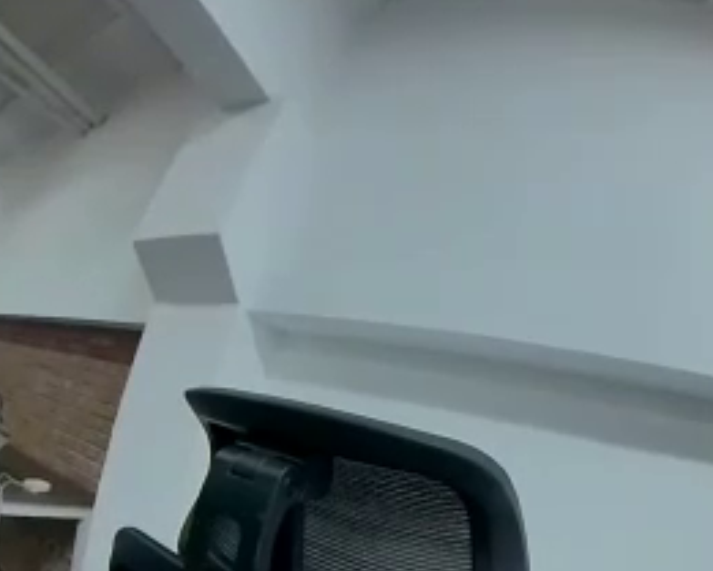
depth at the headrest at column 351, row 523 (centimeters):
24
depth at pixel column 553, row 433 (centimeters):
90
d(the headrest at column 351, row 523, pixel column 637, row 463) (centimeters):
90
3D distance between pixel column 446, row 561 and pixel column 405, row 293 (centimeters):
88
